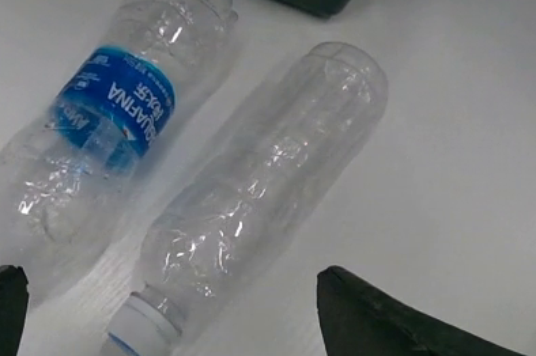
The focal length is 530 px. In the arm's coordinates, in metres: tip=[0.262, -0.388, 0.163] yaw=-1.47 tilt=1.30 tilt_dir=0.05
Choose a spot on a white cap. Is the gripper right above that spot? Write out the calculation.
White cap: pixel (147, 326)
Spot straight below the gripper: (137, 348)
Error right in the picture ≈ 0.004 m
Error up in the picture ≈ 0.010 m
Picture right, in the arm's axes = (cos(yaw), sin(yaw)) = (cos(-1.47), sin(-1.47)) = (0.101, -0.995)
Picture up, in the arm's axes = (-sin(yaw), cos(yaw)) = (0.995, 0.101)
Move = error right × picture right + error up × picture up = 0.004 × (0.101, -0.995) + 0.010 × (0.995, 0.101) = (0.010, -0.003) m
New position = tip + move = (0.262, -0.388) + (0.010, -0.003) = (0.272, -0.391) m
Distance to move = √(0.010² + (-0.003)²) = 0.010 m
Lined up (within 0.02 m)? 0.010 < 0.02, so yes
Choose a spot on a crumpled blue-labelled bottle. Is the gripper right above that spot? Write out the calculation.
Crumpled blue-labelled bottle: pixel (94, 143)
Spot straight below the gripper: (137, 348)
Error right in the picture ≈ -0.028 m
Error up in the picture ≈ 0.094 m
Picture right, in the arm's axes = (cos(yaw), sin(yaw)) = (cos(-1.47), sin(-1.47)) = (0.101, -0.995)
Picture up, in the arm's axes = (-sin(yaw), cos(yaw)) = (0.995, 0.101)
Move = error right × picture right + error up × picture up = -0.028 × (0.101, -0.995) + 0.094 × (0.995, 0.101) = (0.091, 0.037) m
New position = tip + move = (0.262, -0.388) + (0.091, 0.037) = (0.353, -0.351) m
Distance to move = √(0.091² + 0.037²) = 0.098 m
Lined up (within 0.02 m)? 0.098 ≥ 0.02, so no
